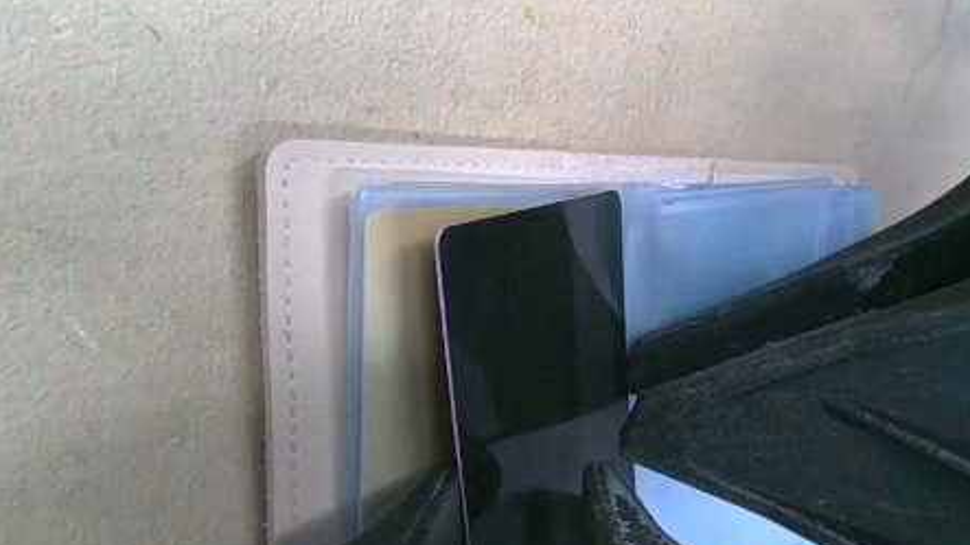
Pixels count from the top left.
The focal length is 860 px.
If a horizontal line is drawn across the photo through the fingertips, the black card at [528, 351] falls above it.
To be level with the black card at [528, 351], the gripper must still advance 0.024 metres.
